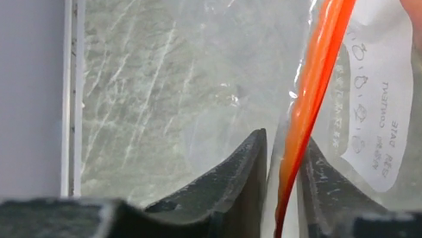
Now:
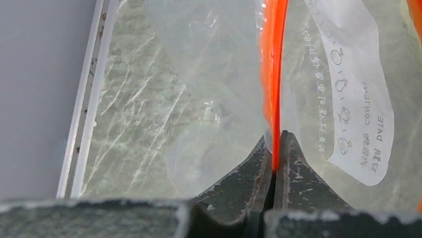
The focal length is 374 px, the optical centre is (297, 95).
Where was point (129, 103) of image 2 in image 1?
[112, 82]
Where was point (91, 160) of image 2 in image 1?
[85, 140]
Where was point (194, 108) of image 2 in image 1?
[173, 82]
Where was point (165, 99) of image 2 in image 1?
[144, 76]
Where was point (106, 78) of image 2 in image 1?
[86, 59]
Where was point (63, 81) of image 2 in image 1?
[47, 65]
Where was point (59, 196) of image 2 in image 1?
[63, 174]
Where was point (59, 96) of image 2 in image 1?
[46, 80]
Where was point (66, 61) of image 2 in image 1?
[47, 44]
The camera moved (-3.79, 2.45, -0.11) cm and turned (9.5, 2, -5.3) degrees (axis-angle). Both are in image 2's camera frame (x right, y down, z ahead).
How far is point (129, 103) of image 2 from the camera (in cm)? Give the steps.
In image 1: (112, 82)
Lens distortion: small
With the camera's turn undone = (112, 82) rotated by (-9.5, -2, 5.3) degrees = (94, 126)
Shift in x = 94 − 129 = -35 px
Pixels from centre = 94 − 297 = -203 px
Depth = (focal length × move right − pixels from centre × move ahead) ÷ shift = (374 × (-3.79) − (-203) × (-0.11)) ÷ (-35) = (-1417.46 − 22.33) ÷ (-35) = -1439.79 ÷ (-35) = 41.1 cm
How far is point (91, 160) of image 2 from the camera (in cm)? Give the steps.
In image 1: (85, 140)
Lens distortion: small
With the camera's turn undone = (85, 140) rotated by (-9.5, -2, 5.3) degrees = (54, 185)
Shift in x = 54 − 91 = -37 px
Pixels from centre = 54 − 297 = -243 px
Depth = (focal length × move right − pixels from centre × move ahead) ÷ shift = (374 × (-3.79) − (-243) × (-0.11)) ÷ (-37) = (-1417.46 − 26.73) ÷ (-37) = -1444.19 ÷ (-37) = 39.0 cm
